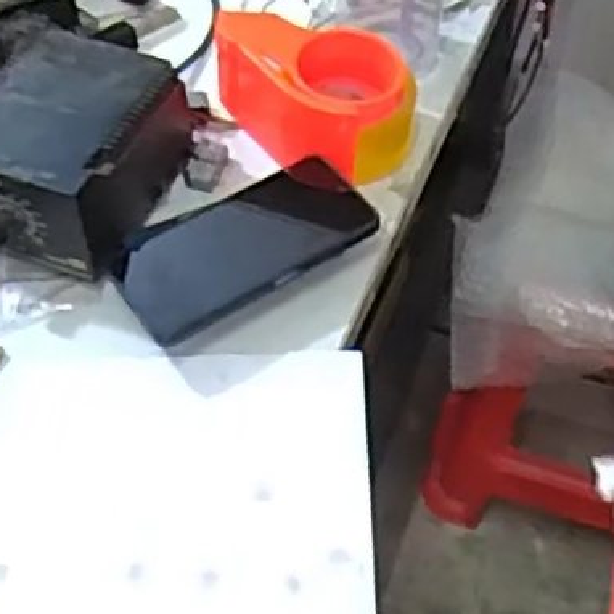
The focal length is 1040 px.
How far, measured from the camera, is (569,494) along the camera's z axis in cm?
129.4

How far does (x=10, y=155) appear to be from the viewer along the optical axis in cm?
64.8

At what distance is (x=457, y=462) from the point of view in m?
1.42

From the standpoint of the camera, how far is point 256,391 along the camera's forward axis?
641mm

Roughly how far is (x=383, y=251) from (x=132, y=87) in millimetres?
198

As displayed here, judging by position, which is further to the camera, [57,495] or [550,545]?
[550,545]

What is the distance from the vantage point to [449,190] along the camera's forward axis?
154.9cm

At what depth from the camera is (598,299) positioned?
3.476ft

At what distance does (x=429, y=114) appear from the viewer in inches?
31.12

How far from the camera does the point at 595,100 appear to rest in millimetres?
1241

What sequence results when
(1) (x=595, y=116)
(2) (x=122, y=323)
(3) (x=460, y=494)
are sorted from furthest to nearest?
(3) (x=460, y=494)
(1) (x=595, y=116)
(2) (x=122, y=323)

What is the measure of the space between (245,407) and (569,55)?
1.15 meters

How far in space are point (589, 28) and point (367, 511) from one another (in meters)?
1.18

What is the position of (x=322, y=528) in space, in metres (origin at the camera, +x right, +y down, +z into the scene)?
(0.009, 0.124, 0.589)

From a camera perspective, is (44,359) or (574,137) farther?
(574,137)

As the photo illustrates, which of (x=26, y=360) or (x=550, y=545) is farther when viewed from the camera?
(x=550, y=545)

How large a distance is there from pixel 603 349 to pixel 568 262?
0.10 meters

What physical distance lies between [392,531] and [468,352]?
1.355 ft

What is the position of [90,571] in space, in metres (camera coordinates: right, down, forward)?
(-0.118, 0.145, 0.578)

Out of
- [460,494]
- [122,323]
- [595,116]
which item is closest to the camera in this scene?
[122,323]

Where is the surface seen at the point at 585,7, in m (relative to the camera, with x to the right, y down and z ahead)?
(0.424, -0.456, 1.560)

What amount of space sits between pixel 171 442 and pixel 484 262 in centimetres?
56.1

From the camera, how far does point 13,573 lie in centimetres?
57.9
